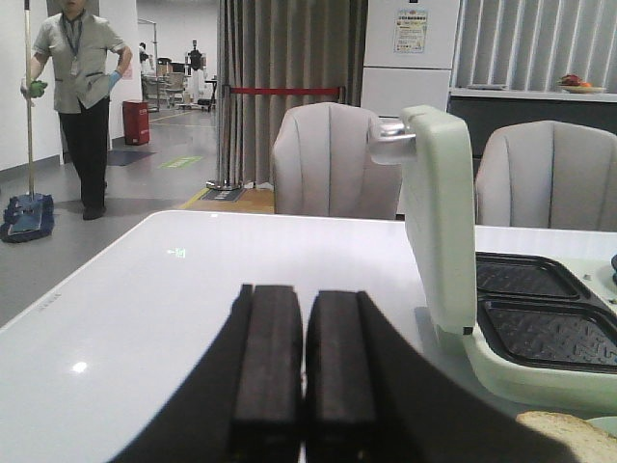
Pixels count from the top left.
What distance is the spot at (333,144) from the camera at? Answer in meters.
1.75m
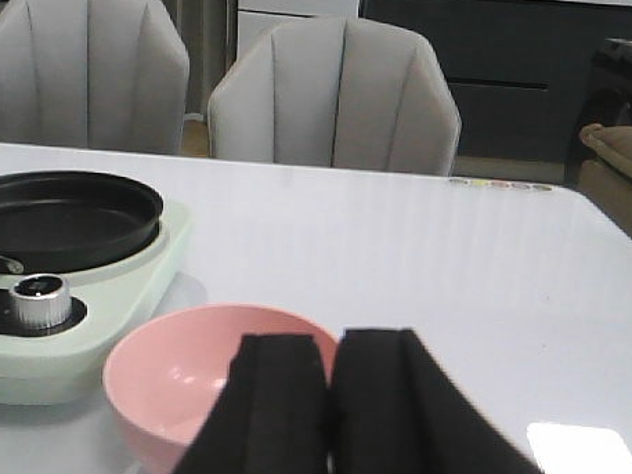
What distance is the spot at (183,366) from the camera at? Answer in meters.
0.42m
